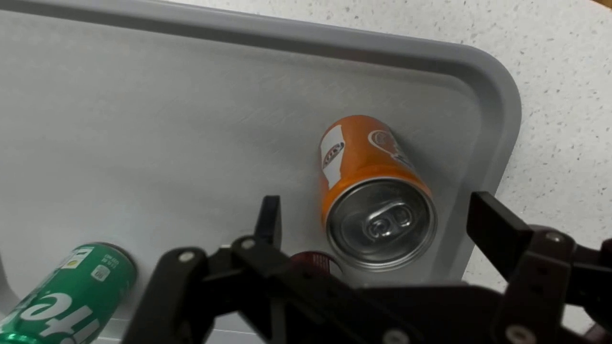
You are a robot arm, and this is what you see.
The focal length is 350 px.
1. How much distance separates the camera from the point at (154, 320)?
8.0 centimeters
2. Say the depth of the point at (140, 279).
31.4 centimeters
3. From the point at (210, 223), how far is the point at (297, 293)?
22.1 centimeters
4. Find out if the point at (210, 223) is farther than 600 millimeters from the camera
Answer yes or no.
no
